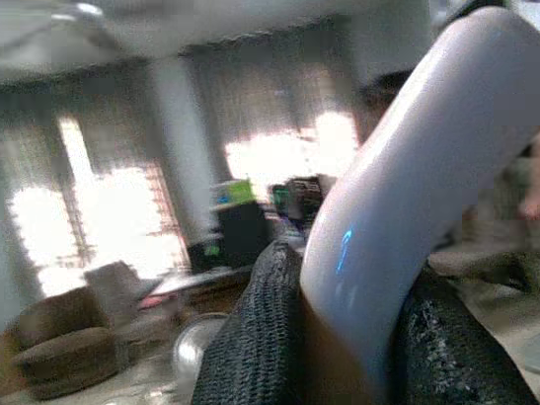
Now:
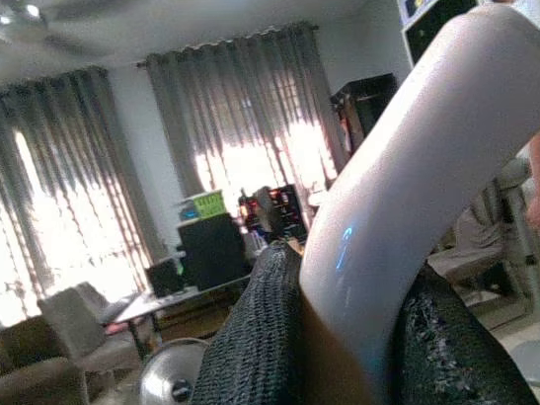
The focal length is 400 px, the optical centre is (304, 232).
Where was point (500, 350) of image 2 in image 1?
on the gripper
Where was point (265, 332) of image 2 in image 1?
on the gripper
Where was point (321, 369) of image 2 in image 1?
on the gripper
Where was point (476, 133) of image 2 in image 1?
on the gripper
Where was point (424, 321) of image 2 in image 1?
on the gripper
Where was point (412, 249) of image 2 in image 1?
on the gripper
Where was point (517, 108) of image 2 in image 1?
on the gripper
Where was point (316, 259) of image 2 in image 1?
on the gripper
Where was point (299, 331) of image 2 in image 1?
on the gripper
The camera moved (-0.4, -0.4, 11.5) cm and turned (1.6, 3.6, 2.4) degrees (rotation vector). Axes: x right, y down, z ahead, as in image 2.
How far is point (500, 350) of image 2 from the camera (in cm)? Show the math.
In image 1: it moves with the camera, so can't triangulate
Depth by eye ≈ 7.0 cm
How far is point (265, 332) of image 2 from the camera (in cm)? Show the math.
In image 1: it moves with the camera, so can't triangulate
Depth by eye ≈ 6.9 cm
